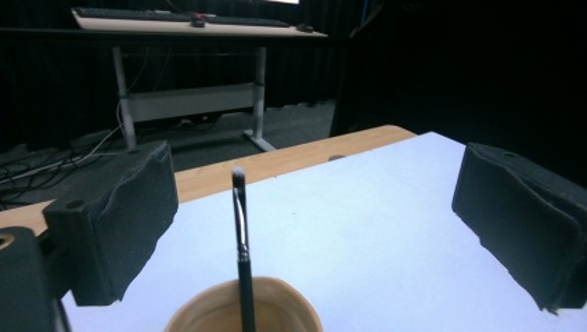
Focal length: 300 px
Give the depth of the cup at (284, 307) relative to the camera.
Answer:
The z-distance from the camera to the cup at (284, 307) is 0.171 metres.
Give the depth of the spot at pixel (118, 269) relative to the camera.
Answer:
The z-distance from the camera to the spot at pixel (118, 269) is 0.063 metres.
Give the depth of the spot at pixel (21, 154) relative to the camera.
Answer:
The z-distance from the camera to the spot at pixel (21, 154) is 1.586 metres.
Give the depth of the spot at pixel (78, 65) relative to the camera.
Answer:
The z-distance from the camera to the spot at pixel (78, 65) is 1.520 metres.
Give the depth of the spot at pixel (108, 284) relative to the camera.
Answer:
The z-distance from the camera to the spot at pixel (108, 284) is 0.061 metres.
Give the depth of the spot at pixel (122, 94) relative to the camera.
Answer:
The z-distance from the camera to the spot at pixel (122, 94) is 1.392 metres.
